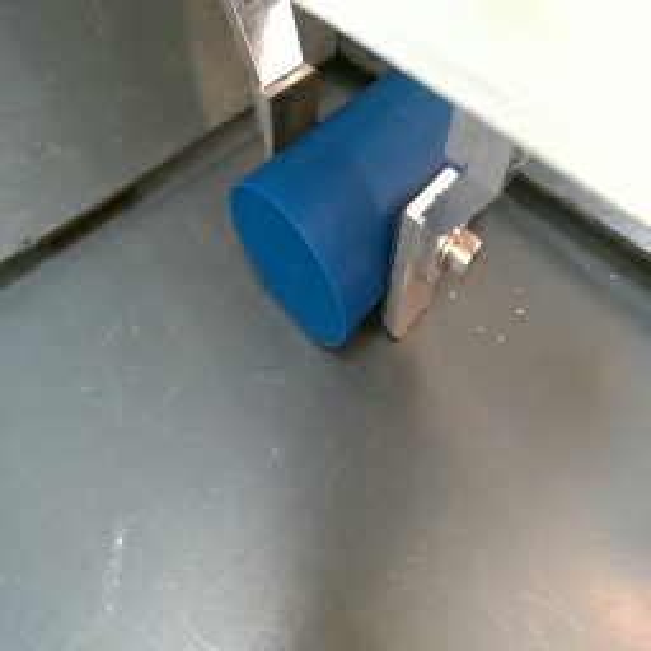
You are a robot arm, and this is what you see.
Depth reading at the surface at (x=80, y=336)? I'd say 0.132 metres.
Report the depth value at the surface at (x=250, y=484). 0.112 metres.
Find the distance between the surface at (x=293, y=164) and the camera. Approximately 0.129 metres.
